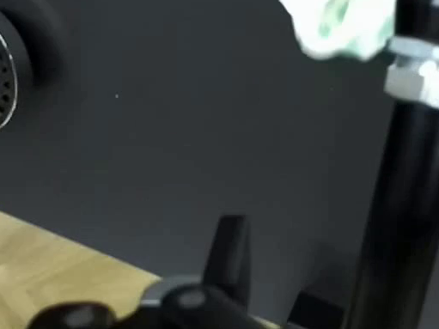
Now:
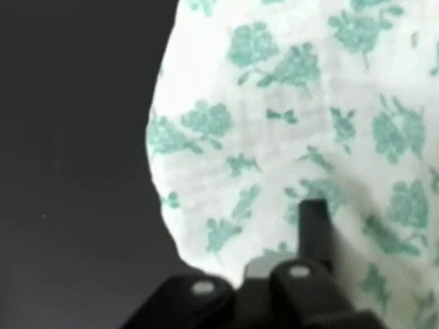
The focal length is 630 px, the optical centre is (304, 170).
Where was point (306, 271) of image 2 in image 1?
on the gripper
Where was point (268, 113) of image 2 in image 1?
out of view
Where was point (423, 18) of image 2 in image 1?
out of view
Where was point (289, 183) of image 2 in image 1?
out of view
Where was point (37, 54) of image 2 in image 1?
out of view
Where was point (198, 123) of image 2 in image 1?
out of view
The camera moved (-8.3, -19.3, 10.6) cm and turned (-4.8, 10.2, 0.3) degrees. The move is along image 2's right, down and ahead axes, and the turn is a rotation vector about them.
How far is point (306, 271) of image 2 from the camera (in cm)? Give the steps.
Same point in image 1: it moves with the camera, so can't triangulate
Depth ≈ 12.5 cm
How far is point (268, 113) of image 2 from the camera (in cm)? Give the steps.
Same point in image 1: out of view, so can't triangulate
Depth ≈ 18.2 cm
